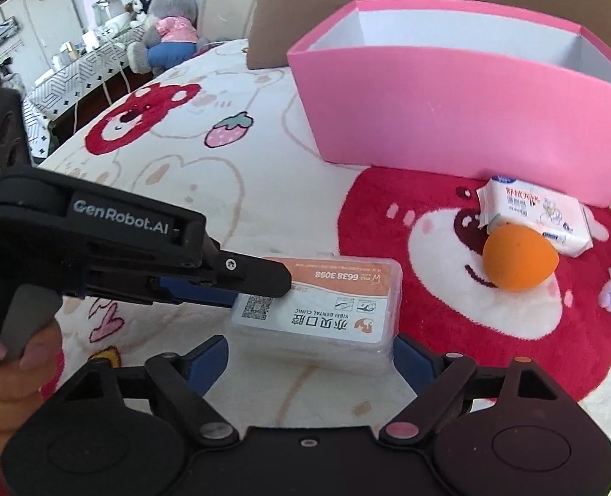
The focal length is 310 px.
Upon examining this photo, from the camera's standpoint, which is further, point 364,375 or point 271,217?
point 271,217

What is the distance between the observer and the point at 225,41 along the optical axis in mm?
805

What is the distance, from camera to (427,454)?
4.7 centimetres

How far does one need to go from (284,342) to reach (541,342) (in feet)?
0.499

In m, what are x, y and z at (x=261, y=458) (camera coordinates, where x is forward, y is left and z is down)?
(0.048, 0.008, 0.038)

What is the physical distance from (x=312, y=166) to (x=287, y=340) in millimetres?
187

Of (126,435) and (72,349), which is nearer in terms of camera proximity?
(126,435)

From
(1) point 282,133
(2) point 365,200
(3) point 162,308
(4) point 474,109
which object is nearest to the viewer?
(4) point 474,109

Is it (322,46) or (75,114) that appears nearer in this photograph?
(322,46)

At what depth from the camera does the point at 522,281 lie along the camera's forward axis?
0.157m

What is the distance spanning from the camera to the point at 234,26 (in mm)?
737

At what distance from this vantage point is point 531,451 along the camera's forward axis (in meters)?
0.039

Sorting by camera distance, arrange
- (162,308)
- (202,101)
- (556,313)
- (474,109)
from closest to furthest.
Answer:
(556,313) → (474,109) → (162,308) → (202,101)

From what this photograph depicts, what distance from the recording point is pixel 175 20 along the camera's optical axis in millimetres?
774

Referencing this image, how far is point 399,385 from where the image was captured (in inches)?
5.90

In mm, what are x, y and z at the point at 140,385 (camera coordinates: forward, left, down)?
(78, 50, 40)

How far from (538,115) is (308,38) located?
0.199 meters

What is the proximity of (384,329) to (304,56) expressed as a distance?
0.193m

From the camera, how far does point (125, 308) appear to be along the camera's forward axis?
0.702 ft

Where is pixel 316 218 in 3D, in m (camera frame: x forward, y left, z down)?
(0.242, -0.009, -0.023)

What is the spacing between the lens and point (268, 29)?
0.420m

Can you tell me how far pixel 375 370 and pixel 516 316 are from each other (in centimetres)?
9.5

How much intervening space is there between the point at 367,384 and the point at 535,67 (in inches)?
8.50
